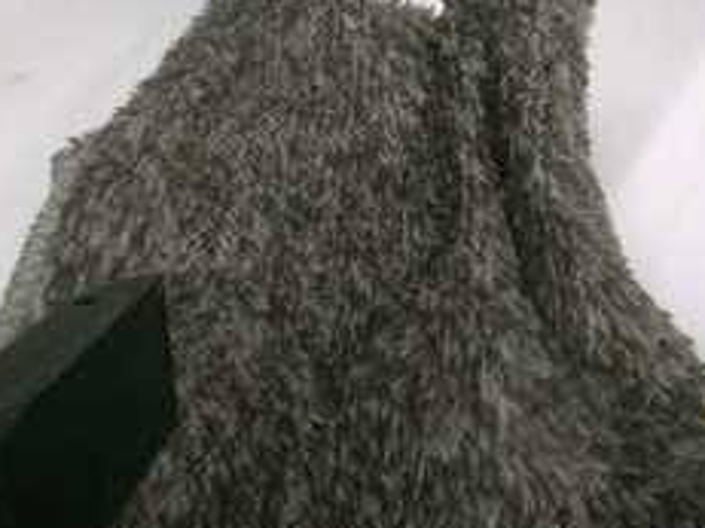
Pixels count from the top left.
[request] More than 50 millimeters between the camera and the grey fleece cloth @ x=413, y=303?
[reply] Yes
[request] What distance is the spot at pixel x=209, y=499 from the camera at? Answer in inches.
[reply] About 4.6 inches
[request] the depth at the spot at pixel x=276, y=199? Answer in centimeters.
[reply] About 14.1 centimeters
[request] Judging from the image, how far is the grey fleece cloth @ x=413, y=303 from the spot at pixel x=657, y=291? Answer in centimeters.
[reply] About 7.4 centimeters
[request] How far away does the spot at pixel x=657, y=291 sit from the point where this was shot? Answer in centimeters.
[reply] About 16.1 centimeters
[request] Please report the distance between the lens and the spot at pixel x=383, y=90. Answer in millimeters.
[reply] About 149 millimeters
